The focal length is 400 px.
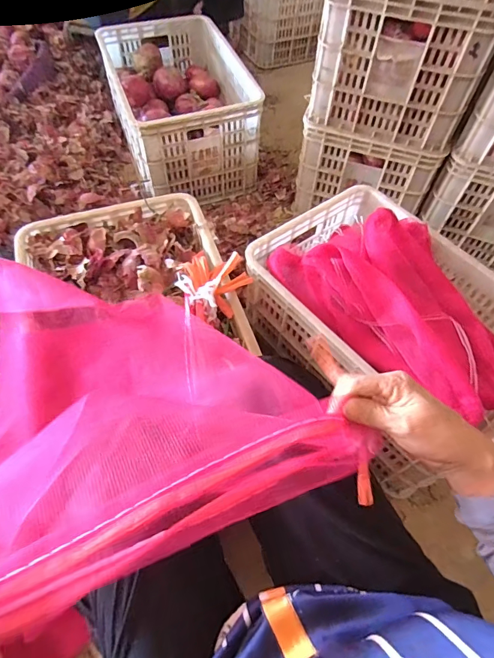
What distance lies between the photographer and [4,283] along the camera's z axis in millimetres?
722

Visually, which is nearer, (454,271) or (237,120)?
(454,271)

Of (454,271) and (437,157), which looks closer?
(454,271)

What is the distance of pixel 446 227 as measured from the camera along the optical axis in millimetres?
1084

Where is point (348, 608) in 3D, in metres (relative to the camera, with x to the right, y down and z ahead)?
(0.093, 0.258, 0.374)

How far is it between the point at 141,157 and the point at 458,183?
822 mm

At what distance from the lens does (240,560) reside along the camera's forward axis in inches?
19.98

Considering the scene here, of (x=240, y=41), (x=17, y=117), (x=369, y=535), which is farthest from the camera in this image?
(x=240, y=41)

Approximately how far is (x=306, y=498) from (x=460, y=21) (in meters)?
0.884

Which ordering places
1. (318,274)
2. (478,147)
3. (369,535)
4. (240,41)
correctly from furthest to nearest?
(240,41) → (478,147) → (318,274) → (369,535)

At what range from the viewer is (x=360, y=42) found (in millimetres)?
840

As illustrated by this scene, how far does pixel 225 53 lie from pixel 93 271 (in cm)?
87.8

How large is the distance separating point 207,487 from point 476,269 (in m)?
0.690

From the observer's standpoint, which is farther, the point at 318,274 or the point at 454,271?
the point at 454,271

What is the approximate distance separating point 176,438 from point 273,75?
178.3 cm

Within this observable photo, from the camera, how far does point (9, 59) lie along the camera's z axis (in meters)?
1.461

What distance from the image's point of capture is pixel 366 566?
1.333ft

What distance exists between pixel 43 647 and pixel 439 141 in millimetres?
1264

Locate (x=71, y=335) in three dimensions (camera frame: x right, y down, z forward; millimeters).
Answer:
(-286, 11, 658)

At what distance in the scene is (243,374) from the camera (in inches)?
18.13

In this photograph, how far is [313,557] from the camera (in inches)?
16.12

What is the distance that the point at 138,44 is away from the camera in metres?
1.312

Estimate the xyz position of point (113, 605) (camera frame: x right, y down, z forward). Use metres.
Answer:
(-0.128, 0.264, 0.386)
